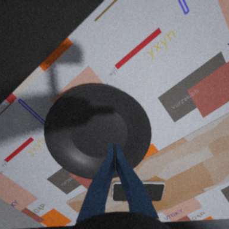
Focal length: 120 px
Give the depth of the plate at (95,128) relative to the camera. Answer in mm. It's about 278 mm away.
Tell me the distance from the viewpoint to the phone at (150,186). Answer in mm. Estimated at 335 mm.
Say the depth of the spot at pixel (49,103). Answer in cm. That's 26.0 cm.
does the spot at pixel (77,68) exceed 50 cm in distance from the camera No.
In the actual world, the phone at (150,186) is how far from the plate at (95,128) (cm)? Around 22.7 cm.
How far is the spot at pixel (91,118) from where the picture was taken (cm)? I'd say 27.0 cm.
